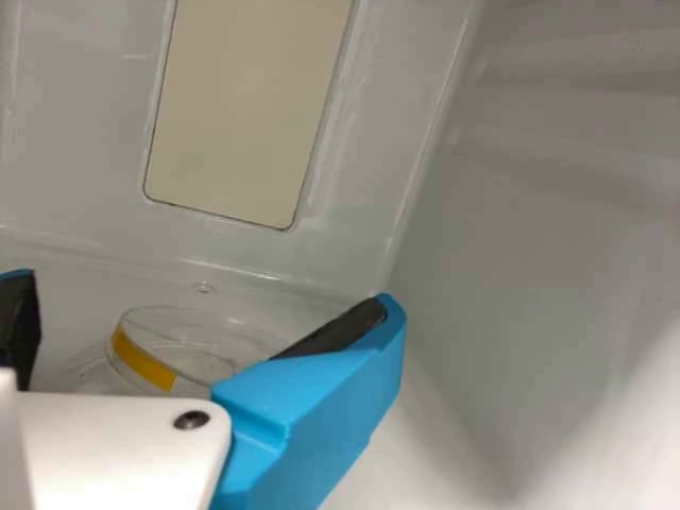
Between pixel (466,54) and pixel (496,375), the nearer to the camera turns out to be pixel (496,375).
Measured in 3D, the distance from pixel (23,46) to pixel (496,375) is 0.302 metres.
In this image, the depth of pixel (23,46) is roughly 0.262 metres.
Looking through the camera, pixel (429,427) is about 0.228 metres away.
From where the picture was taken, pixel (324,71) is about 0.286 metres away.
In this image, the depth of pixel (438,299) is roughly 0.285 metres.
